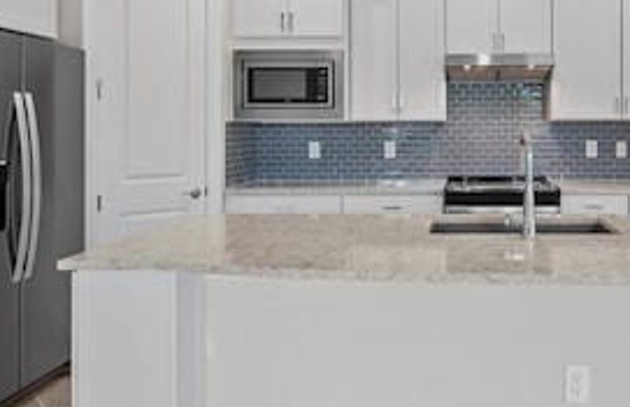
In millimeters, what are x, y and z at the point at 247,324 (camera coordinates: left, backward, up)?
(186, -2203, -362)

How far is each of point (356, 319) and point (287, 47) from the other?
2552 mm

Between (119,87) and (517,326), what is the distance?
265 cm

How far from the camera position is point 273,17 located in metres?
4.27

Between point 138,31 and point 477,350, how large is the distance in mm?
2722

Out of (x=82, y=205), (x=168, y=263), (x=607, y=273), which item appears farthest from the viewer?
(x=82, y=205)

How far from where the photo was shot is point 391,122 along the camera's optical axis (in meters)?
4.48

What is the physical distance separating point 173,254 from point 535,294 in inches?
41.3

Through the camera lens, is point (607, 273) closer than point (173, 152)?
Yes

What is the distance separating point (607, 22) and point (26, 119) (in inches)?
126

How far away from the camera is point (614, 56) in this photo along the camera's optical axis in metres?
3.91

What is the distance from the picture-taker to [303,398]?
2.18m

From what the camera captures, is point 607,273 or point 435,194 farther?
point 435,194

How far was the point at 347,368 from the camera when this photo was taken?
2147mm

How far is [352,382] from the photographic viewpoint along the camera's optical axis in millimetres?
2148

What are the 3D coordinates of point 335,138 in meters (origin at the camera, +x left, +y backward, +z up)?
(-0.17, -4.70, 0.46)

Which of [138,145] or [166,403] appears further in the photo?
[138,145]

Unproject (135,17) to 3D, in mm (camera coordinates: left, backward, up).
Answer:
(947, -3883, 1032)

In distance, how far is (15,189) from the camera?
3.16 metres

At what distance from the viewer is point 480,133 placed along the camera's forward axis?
4.48m

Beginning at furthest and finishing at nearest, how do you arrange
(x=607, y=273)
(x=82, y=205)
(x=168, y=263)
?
(x=82, y=205) → (x=168, y=263) → (x=607, y=273)

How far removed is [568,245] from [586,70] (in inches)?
96.9

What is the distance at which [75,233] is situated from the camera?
3.64 m
